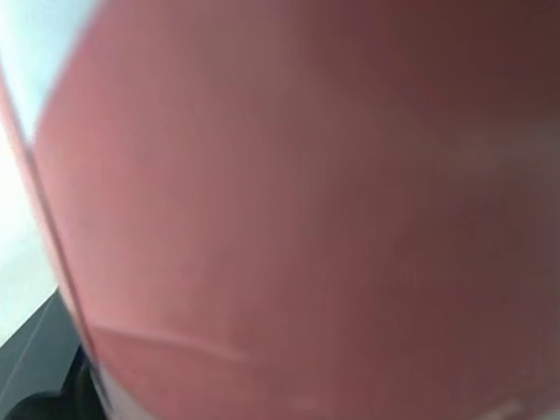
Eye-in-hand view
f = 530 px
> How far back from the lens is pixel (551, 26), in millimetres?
64 mm
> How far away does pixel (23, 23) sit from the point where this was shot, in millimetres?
70 mm
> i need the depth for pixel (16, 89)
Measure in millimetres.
77 mm
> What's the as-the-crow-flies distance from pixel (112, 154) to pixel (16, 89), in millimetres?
29 mm
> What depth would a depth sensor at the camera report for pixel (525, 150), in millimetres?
63 mm
